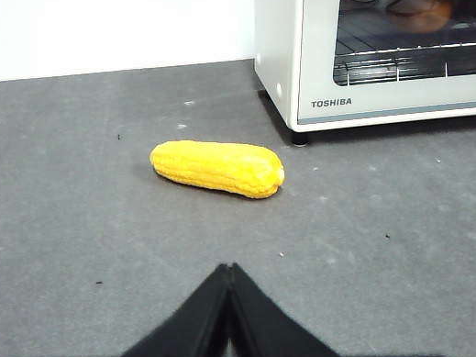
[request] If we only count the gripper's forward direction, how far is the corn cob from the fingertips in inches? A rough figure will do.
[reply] Around 10 inches to go.
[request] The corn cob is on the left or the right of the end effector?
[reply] Left for the corn cob.
